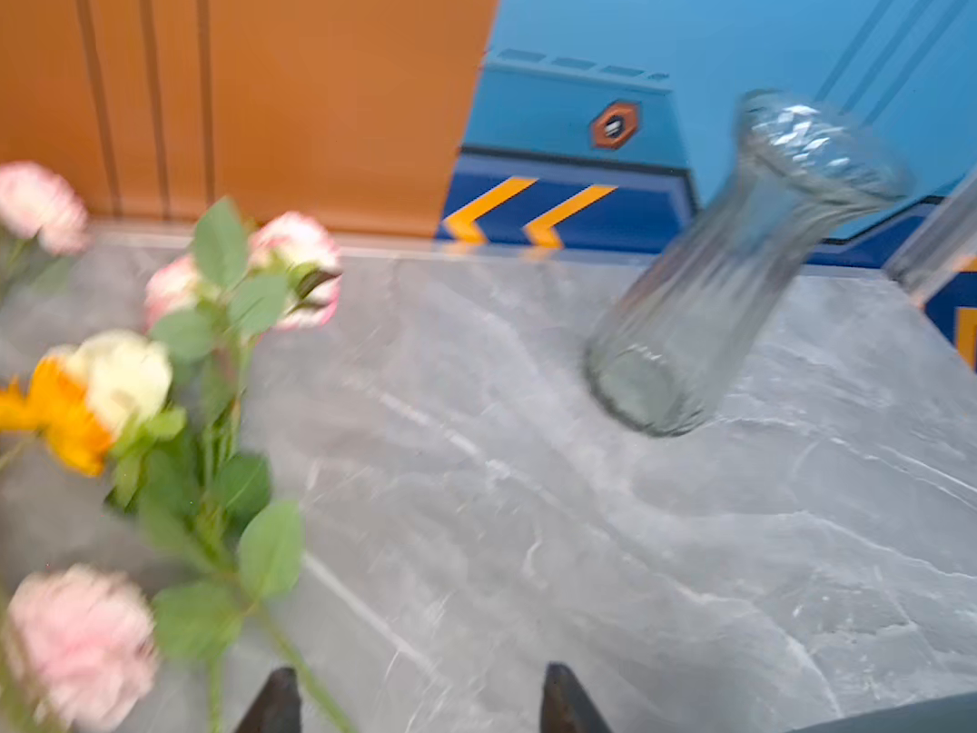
Prompt: After mirroring the image top-to-bottom, on which side of the gripper, right or left, would the pink bloom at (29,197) sit?
Response: left

Prompt: If a crop mistakenly cut the pink bloom out of the photo, which half was removed, right or left?
Response: left

